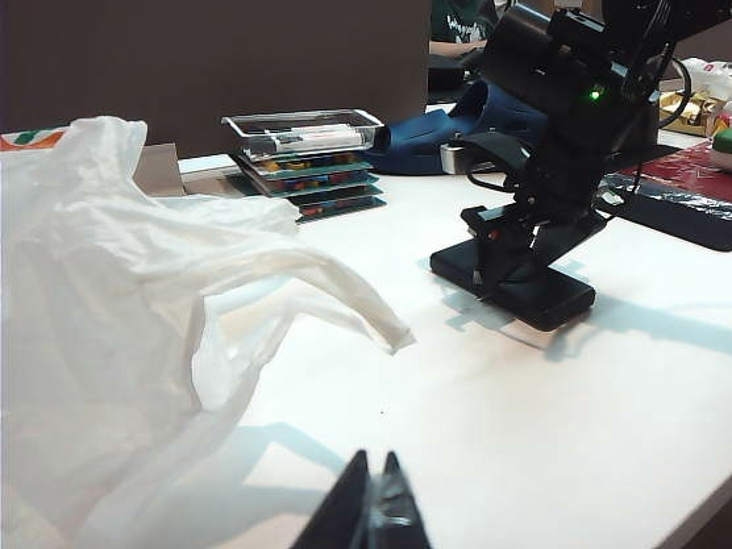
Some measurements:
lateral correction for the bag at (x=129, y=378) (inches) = left 4.4
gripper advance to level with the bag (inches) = 4.5
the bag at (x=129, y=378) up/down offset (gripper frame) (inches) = down 3.3
